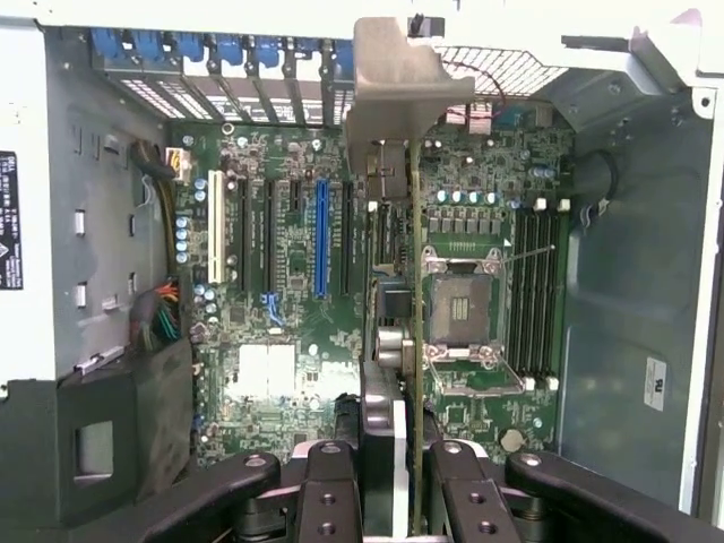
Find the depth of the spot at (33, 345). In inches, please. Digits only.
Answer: 8
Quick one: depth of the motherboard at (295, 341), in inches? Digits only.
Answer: 14
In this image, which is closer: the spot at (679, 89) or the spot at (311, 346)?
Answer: spot at (679, 89)
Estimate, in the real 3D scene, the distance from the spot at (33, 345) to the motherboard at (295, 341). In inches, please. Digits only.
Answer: 7
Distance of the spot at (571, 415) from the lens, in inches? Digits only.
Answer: 14
